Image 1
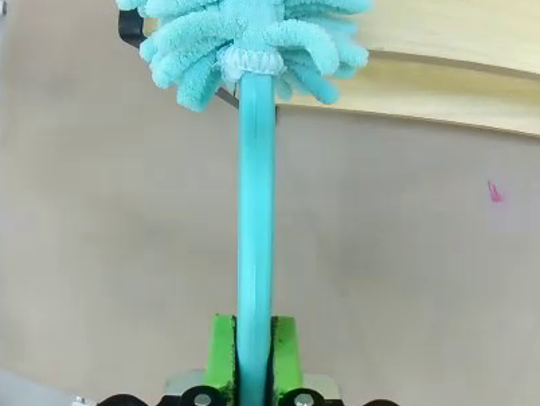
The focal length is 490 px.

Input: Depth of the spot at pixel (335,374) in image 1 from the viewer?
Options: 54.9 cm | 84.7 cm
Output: 54.9 cm
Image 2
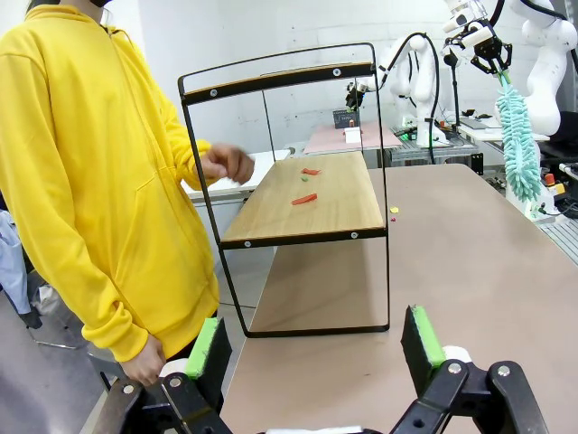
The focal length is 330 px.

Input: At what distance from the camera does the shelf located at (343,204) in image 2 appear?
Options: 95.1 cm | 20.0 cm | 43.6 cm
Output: 43.6 cm
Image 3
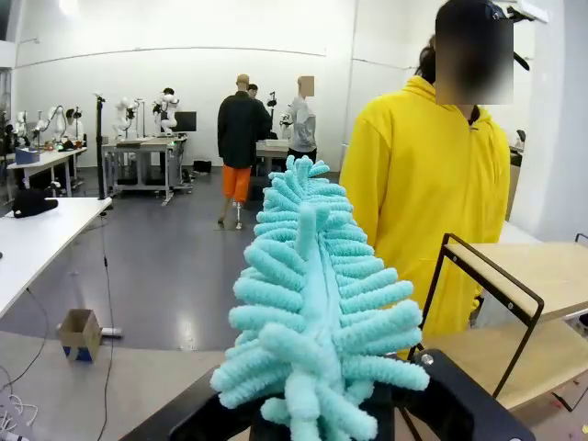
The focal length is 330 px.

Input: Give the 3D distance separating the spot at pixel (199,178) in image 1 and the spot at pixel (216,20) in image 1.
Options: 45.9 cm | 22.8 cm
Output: 45.9 cm
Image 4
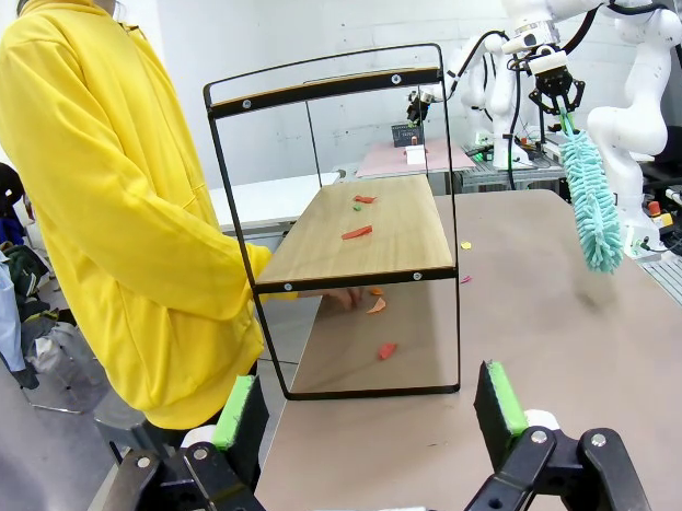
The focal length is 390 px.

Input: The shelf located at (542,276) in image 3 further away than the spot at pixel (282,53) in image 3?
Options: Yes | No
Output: No
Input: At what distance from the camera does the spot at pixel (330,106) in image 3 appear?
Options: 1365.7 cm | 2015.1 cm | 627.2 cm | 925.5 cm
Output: 627.2 cm
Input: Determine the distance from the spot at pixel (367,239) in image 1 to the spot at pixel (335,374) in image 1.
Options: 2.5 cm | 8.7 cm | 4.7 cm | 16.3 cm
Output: 16.3 cm
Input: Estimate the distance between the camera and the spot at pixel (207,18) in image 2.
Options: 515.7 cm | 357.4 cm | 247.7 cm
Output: 247.7 cm
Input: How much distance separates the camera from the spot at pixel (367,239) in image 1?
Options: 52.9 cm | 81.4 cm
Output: 52.9 cm
